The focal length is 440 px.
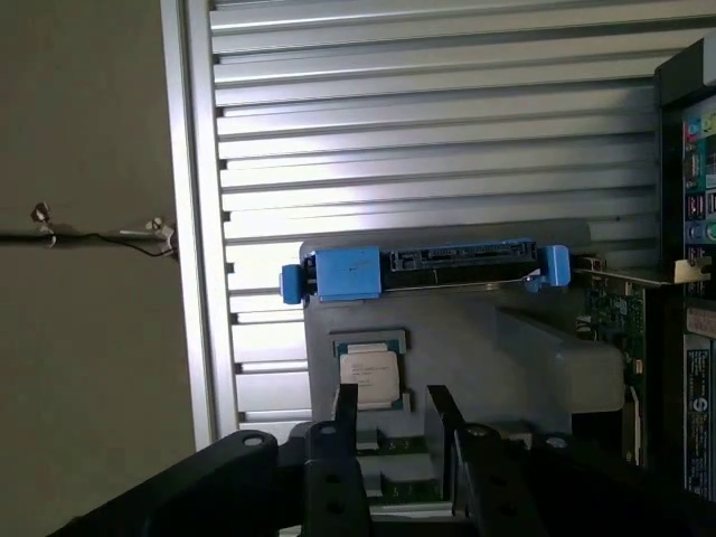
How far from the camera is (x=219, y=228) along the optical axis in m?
0.33

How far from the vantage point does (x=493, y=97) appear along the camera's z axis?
1.052 ft

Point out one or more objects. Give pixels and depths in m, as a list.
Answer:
- grey holder [470, 346]: 0.325 m
- cpu [370, 374]: 0.313 m

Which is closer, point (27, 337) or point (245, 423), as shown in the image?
point (245, 423)

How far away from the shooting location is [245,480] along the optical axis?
0.10 m

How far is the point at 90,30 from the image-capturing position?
1158 millimetres

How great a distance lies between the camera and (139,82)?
3.791 feet

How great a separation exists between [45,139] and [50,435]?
82.5cm

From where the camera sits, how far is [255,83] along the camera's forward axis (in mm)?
328

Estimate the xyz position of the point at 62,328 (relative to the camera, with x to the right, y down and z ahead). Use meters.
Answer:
(-0.818, 0.152, 1.207)

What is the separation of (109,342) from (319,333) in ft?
3.60

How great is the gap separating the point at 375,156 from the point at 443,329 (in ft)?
0.45

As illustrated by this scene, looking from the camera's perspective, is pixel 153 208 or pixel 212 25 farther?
pixel 153 208

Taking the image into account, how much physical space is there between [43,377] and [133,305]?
13.49 inches

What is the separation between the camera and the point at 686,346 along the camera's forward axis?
12.02 inches

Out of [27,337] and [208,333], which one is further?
[27,337]

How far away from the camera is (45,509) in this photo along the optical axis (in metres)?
1.24

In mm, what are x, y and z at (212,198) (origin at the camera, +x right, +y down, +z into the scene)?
(-110, -57, 332)
